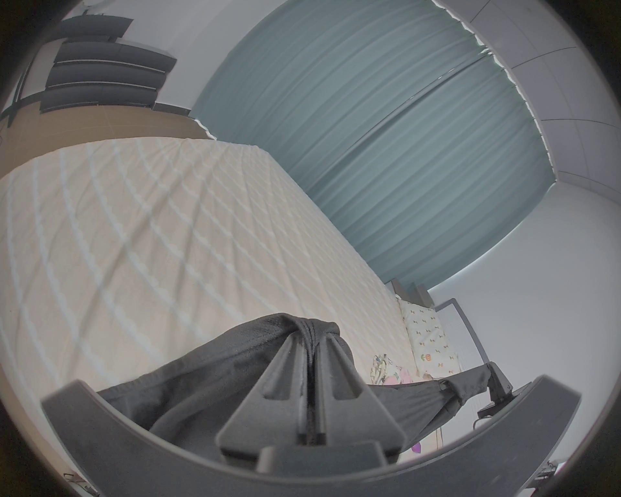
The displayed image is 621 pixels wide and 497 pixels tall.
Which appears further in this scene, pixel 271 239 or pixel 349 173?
pixel 349 173

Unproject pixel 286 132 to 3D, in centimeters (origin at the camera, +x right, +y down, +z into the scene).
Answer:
(-21.1, -102.6, 129.5)

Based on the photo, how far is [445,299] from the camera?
52.11 inches

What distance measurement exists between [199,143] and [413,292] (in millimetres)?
2079

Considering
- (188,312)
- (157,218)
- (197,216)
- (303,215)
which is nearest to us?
(188,312)

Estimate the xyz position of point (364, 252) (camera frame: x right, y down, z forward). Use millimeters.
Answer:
(541, 42, 1603)

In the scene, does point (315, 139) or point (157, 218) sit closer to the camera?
point (157, 218)

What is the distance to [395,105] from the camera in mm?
1003

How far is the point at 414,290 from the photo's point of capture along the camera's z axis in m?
1.599

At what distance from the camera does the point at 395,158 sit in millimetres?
1186

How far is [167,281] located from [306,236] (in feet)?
1.906

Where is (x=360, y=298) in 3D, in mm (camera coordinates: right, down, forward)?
(254, 250, 799)

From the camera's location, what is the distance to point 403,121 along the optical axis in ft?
3.410

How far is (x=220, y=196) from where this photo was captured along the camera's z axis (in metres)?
0.469

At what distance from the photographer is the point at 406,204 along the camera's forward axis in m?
1.318

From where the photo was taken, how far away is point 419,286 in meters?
1.620

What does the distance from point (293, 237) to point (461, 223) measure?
5.336ft

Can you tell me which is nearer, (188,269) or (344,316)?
(188,269)

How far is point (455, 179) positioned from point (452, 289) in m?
1.052

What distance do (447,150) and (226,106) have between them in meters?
2.105

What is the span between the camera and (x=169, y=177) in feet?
1.128

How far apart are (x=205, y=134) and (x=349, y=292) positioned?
2006 millimetres

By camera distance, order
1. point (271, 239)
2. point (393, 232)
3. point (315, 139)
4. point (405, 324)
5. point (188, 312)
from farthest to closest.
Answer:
point (393, 232) > point (315, 139) > point (405, 324) > point (271, 239) > point (188, 312)
